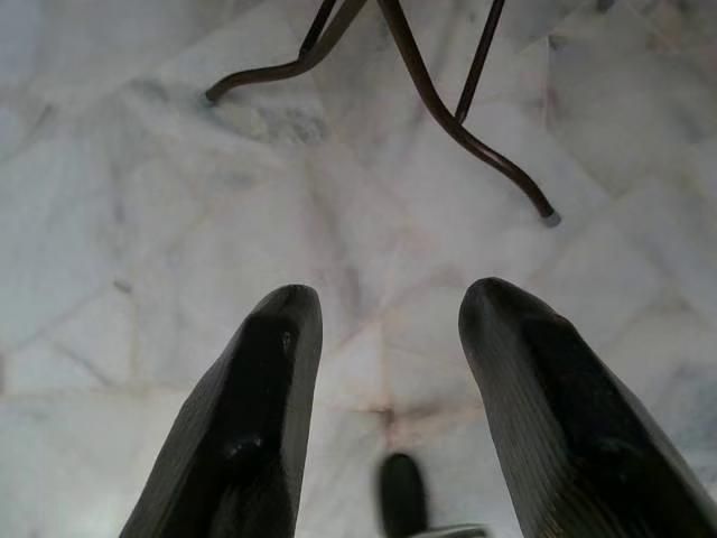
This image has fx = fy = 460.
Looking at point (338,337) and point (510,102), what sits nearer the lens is point (338,337).
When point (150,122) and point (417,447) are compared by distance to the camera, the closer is point (417,447).
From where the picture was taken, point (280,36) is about 88.4 cm away.
